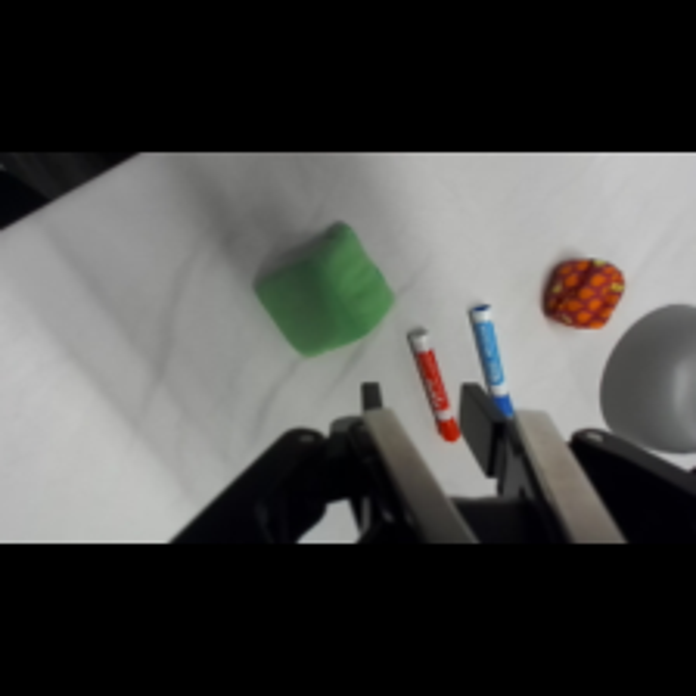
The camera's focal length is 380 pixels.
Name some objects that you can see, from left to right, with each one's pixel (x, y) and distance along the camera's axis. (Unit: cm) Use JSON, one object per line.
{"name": "green cube", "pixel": [334, 296], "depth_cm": 29.5}
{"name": "red marker", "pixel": [424, 352], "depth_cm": 35.3}
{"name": "blue marker", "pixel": [483, 321], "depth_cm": 35.9}
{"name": "orange patterned bean bag", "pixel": [582, 293], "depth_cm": 34.3}
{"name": "gray bowl", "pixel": [650, 377], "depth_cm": 39.7}

